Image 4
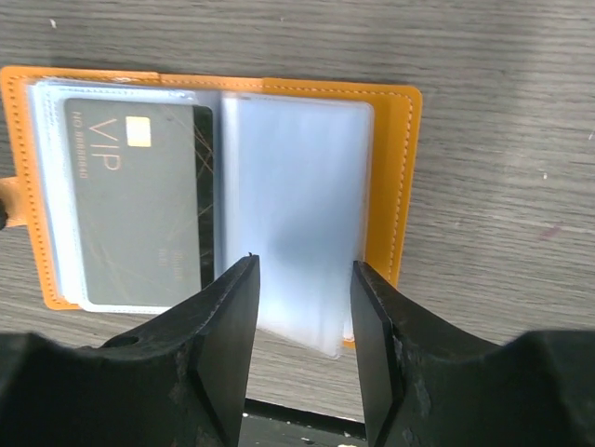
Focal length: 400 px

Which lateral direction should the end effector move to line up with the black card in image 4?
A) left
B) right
A) left
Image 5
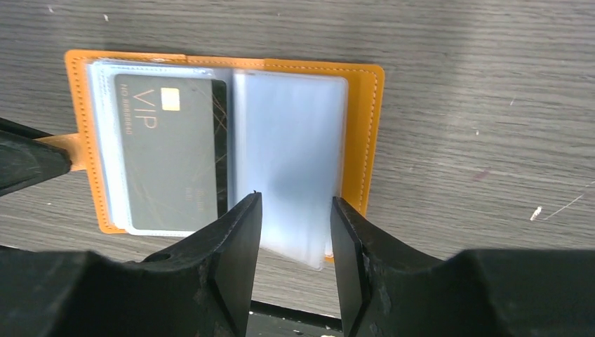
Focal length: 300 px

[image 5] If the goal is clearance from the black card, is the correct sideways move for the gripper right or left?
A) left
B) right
B) right
